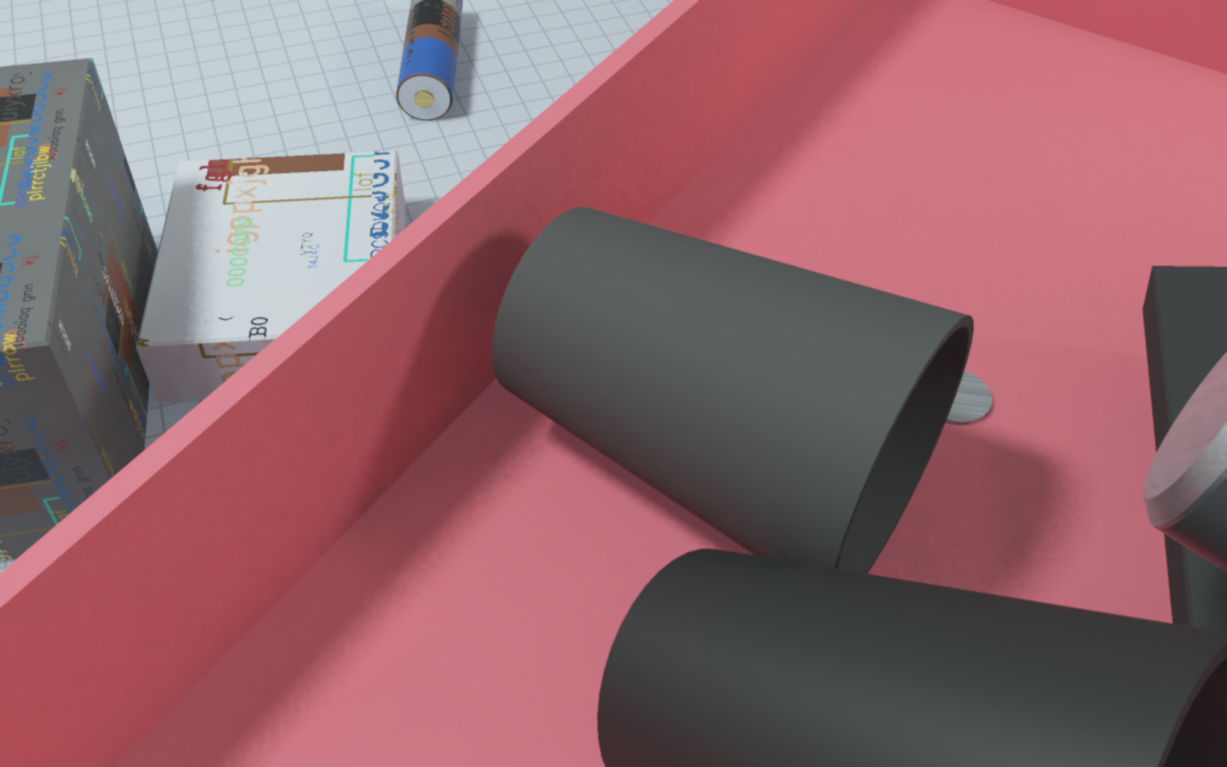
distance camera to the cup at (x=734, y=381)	30 cm
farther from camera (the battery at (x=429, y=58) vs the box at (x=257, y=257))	the battery
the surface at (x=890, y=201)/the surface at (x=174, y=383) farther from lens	the surface at (x=890, y=201)
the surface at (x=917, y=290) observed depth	42 cm
